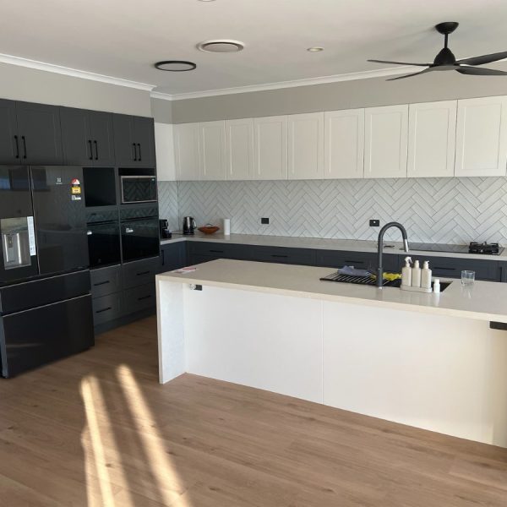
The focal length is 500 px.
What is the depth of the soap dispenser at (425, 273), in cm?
300.8
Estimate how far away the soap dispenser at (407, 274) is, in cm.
310.7
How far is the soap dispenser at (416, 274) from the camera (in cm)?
306.4
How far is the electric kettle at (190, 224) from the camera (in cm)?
649.6
